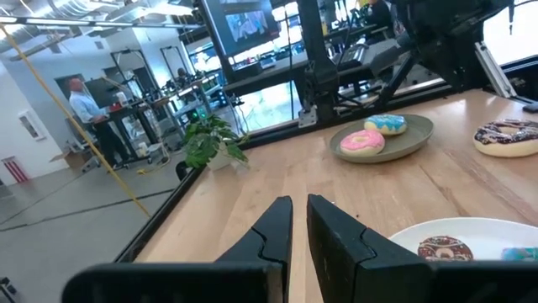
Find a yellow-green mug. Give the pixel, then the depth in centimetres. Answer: I can't see the yellow-green mug here.
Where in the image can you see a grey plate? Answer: (421,133)
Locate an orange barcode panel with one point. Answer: This image doesn't seem to have an orange barcode panel in it.
